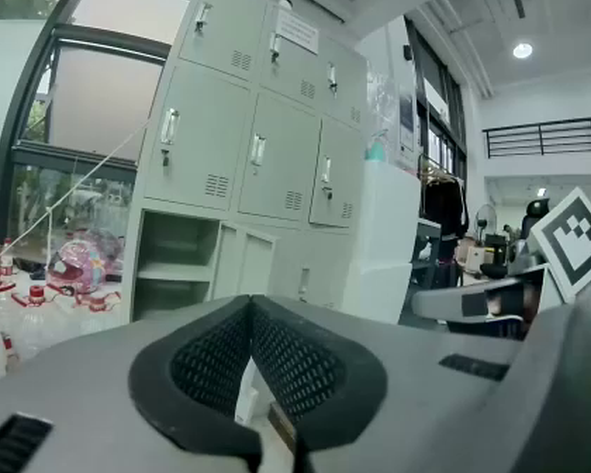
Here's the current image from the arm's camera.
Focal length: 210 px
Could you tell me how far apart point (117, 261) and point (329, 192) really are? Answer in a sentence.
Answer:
The actual distance between point (117, 261) and point (329, 192) is close to 140.0 centimetres.
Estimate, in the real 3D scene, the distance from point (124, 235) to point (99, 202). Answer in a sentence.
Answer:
In the real scene, point (124, 235) and point (99, 202) are separated by 28.3 centimetres, point to point.
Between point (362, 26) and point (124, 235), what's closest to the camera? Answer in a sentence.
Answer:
Measured from the camera, the closer of point (362, 26) and point (124, 235) is point (124, 235).
